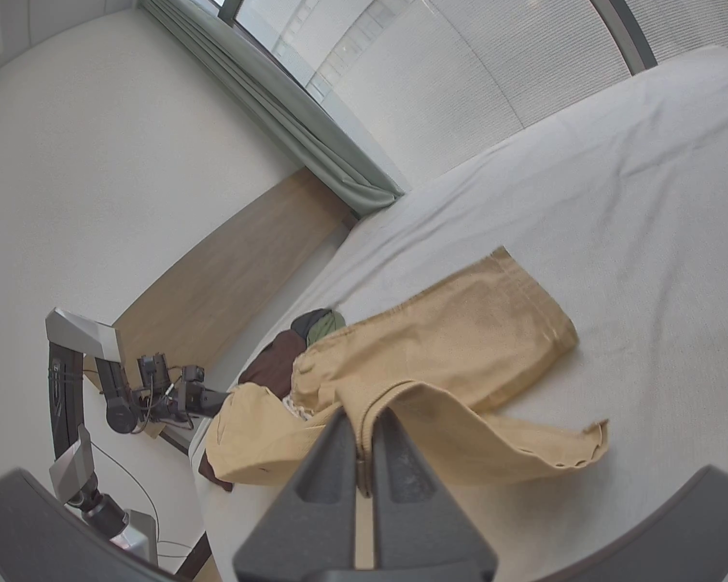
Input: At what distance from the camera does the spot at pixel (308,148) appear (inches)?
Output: Approx. 47.2 inches
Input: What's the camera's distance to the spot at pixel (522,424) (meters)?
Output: Approx. 0.188 meters
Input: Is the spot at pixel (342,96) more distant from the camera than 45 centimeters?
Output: Yes
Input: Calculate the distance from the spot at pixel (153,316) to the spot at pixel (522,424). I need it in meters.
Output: Approx. 1.115 meters
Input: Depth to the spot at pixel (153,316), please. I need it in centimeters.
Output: Approx. 77.8 centimeters
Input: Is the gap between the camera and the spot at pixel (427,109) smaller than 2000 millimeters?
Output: Yes
